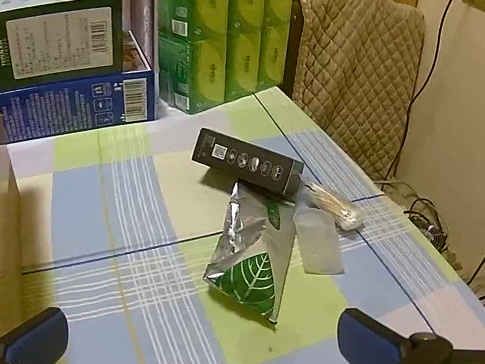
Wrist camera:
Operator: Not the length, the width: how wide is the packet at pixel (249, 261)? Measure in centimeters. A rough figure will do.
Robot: About 8 centimeters.
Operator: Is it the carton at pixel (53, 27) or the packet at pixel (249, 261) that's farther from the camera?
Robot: The carton is deeper.
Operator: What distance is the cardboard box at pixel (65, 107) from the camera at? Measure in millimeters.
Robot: I'd estimate 600 millimeters.
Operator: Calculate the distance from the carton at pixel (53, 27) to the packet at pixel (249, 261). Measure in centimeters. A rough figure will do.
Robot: I get 42 centimeters.
